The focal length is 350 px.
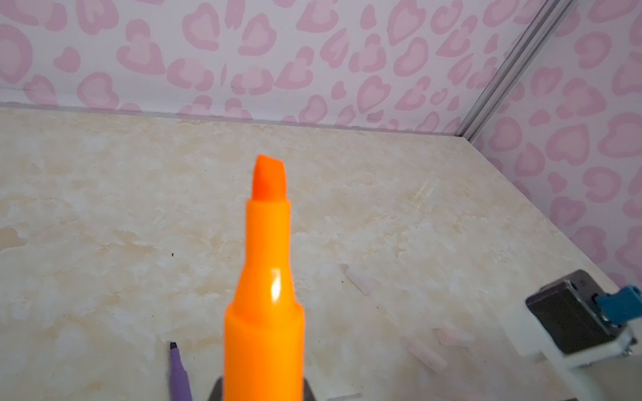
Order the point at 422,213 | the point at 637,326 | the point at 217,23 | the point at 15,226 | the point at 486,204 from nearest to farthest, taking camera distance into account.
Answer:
the point at 637,326
the point at 15,226
the point at 217,23
the point at 422,213
the point at 486,204

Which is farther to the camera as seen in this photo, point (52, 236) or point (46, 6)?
point (46, 6)

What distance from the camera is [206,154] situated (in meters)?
0.49

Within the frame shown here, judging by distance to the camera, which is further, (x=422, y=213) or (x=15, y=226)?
(x=422, y=213)

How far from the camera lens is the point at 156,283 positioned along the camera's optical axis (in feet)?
1.08

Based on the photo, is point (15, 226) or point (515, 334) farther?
point (15, 226)

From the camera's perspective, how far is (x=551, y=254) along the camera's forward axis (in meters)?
0.65

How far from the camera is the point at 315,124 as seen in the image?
2.315 feet

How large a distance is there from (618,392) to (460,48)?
26.17 inches

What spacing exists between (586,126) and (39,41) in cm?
91.3

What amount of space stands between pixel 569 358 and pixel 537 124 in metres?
0.70

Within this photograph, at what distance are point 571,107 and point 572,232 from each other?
221mm

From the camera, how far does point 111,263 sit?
32.3cm

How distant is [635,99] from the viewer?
2.230 feet

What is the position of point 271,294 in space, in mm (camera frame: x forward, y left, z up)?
(61, 9, -15)

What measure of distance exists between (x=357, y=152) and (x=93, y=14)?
0.46 meters

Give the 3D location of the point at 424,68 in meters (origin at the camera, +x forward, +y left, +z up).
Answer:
(0.739, -0.195, 0.245)

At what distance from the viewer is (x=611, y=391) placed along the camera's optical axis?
201 millimetres

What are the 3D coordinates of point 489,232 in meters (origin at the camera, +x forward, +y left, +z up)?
(0.624, -0.261, -0.048)

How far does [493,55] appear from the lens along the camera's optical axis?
31.16 inches

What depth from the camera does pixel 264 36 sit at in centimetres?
54.9

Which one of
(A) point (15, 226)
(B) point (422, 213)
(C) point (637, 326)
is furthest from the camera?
(B) point (422, 213)

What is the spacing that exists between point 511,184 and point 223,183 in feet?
2.17
